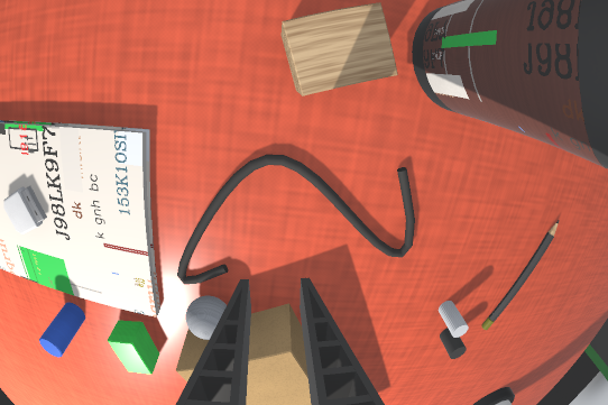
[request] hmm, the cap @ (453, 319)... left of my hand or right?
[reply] The answer is right.
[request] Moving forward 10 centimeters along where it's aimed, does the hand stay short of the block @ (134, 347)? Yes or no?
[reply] No
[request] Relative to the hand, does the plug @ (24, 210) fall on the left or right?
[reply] My answer: left.
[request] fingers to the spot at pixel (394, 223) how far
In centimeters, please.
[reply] That's about 11.2 centimeters.
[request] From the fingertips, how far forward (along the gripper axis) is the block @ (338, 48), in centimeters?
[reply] 2.8 centimeters along the approach axis.
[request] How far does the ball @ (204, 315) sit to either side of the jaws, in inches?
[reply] Around 1.9 inches left.
